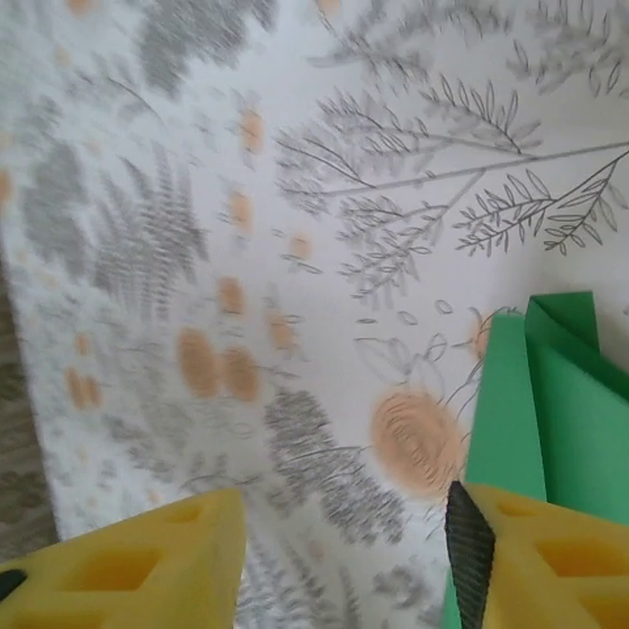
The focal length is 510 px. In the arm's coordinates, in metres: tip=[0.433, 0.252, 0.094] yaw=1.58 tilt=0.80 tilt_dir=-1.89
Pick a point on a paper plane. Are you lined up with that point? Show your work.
Paper plane: at (602, 438)
Spot straight below the gripper: (506, 412)
Error right in the picture: about 0.023 m
Error up in the picture: about -0.003 m
Picture right, in the arm's axes = (cos(yaw), sin(yaw)) = (cos(1.58), sin(1.58)) = (-0.009, 1.000)
Picture up, in the arm's axes = (-sin(yaw), cos(yaw)) = (-1.000, -0.009)
Move = error right * picture right + error up * picture up = 0.023 * (-0.009, 1.000) + (-0.003) * (-1.000, -0.009) = (0.003, 0.023) m
Goal = tip + move = (0.433, 0.252) + (0.003, 0.023) = (0.436, 0.275) m
Length of the move = sqrt(0.003^2 + 0.023^2) = 0.023 m
Lined up (within 0.02 m)? 0.023 >= 0.02, so no
